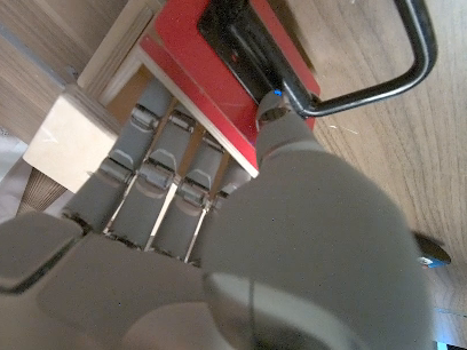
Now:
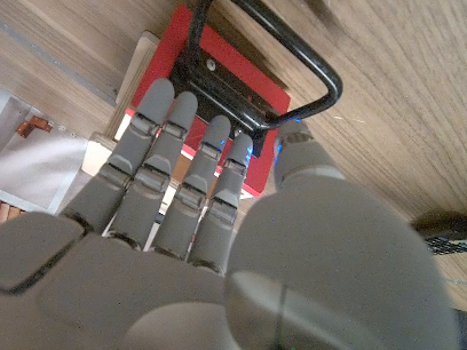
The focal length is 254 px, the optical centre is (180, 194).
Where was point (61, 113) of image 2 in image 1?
out of view
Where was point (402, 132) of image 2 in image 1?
[390, 146]
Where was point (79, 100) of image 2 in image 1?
[22, 84]
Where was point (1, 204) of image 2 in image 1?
out of view
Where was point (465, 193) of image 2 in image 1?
[424, 213]
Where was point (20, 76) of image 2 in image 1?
out of view
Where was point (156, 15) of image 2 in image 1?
out of view
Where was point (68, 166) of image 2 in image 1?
out of view
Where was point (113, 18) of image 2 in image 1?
out of view
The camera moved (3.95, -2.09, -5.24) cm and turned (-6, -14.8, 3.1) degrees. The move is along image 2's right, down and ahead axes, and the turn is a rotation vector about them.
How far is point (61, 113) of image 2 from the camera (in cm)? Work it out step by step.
Same point in image 1: out of view, so can't triangulate
Estimated depth ≈ 52.8 cm
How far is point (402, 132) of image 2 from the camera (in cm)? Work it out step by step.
Same point in image 1: (390, 146)
Lens distortion: small
Without the rotation = (390, 146) rotated by (6, 14.8, -3.1) degrees = (541, 79)
Shift in x = 541 - 402 = 139 px
Pixels from centre = 541 - 180 = 361 px
Depth = (focal length × move right - pixels from centre × move ahead) / shift = (254 × 3.95 - 361 × (-5.24)) / 139 = (1003.3 - (-1891.64)) / 139 = 2894.94 / 139 = 20.8 cm
